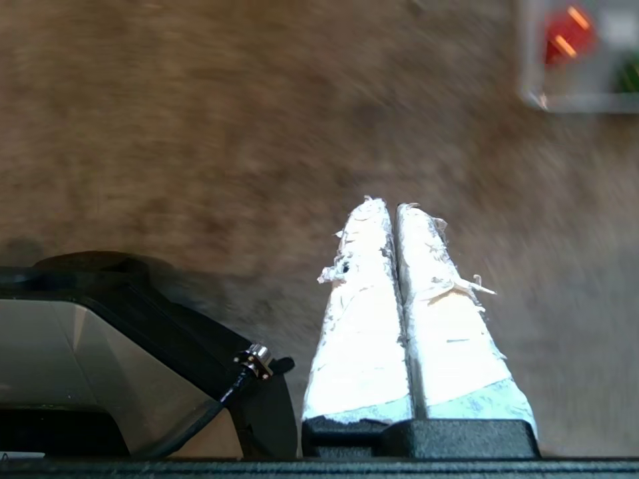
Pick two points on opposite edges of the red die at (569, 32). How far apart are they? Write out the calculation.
Real span ≈ 5.3 cm
Endpoints: (545, 44), (592, 22)
Apparent span = √((592 − 545)² + (44 − 22)²) = 52 px
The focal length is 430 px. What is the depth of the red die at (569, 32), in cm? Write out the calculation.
Depth = focal length × real span / apparent span = 430 × 5.3 / 52 = 43.8 cm
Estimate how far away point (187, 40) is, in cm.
51.6
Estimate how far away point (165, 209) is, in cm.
56.3
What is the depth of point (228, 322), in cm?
59.6
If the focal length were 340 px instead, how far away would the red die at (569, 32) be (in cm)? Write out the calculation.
Depth = focal length × real span / apparent span = 340 × 5.3 / 52 = 34.7 cm
